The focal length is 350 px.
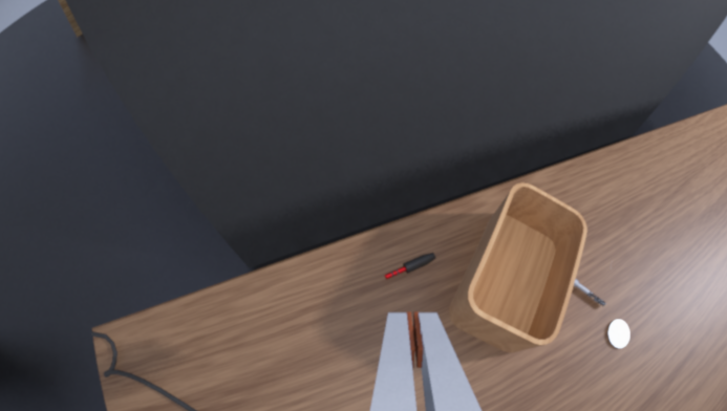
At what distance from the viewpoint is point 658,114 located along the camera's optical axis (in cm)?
138.8

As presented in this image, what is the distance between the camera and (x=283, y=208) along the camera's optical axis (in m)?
0.77

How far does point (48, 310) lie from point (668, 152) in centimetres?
166.0

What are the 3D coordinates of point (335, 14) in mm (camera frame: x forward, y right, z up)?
(412, -41, 253)

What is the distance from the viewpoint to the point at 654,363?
6.99 inches

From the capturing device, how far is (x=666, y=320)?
0.634 ft

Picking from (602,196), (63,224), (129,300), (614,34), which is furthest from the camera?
(63,224)

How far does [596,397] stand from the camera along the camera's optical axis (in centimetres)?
17.1

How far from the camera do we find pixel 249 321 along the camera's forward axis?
19.9 centimetres

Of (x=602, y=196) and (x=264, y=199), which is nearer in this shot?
(x=602, y=196)

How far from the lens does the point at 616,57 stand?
2.281 feet

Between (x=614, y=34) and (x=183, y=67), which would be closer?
(x=183, y=67)

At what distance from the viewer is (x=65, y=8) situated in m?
1.49

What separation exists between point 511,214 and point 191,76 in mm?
417

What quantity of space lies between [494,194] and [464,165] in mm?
715

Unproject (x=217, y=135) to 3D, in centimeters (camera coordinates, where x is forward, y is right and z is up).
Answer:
(51.5, -23.3, 11.2)

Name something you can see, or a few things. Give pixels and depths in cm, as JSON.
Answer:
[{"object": "bolt", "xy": [589, 293], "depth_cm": 20.3}, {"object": "plug", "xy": [412, 264], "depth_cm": 21.1}, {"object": "coin", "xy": [618, 333], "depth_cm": 19.0}, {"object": "tray", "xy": [521, 272], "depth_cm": 21.3}]

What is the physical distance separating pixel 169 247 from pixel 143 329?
0.93 m
